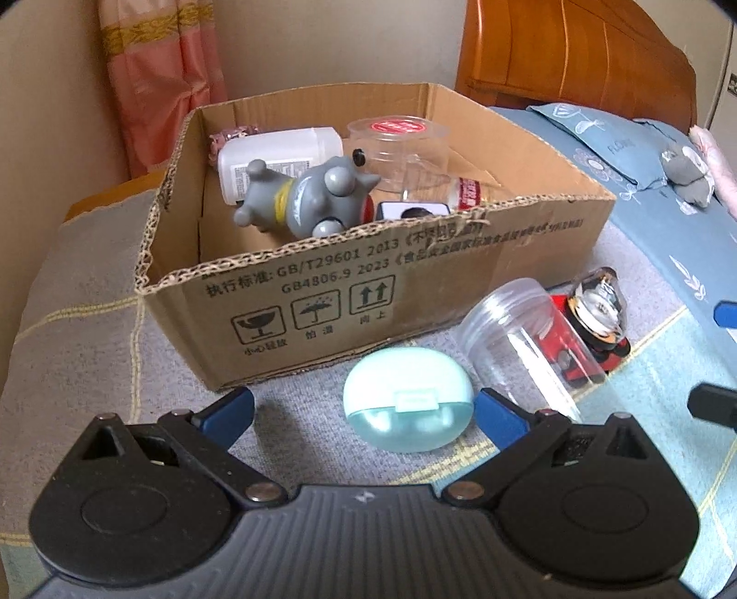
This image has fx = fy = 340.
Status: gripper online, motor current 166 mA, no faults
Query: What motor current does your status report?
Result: 166 mA
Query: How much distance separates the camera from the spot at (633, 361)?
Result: ~18.0 cm.
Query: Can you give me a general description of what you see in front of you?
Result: I see an open cardboard box holding a grey toy figure, a white bottle and other small items, resting on a grey and blue fabric surface. A mint green case, a clear plastic container and a red and black object lie in front of it. A pink curtain and a brown headboard are in the background.
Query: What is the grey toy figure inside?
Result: The cardboard box
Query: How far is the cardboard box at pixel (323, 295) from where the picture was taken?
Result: ~13.3 cm.
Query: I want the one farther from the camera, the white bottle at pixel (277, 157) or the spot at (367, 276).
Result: The white bottle at pixel (277, 157).
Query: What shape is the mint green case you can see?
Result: It is round, with slightly flattened sides.
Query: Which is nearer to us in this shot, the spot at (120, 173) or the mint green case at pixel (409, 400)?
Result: The mint green case at pixel (409, 400).
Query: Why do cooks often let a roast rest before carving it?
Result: To help it keep its juices
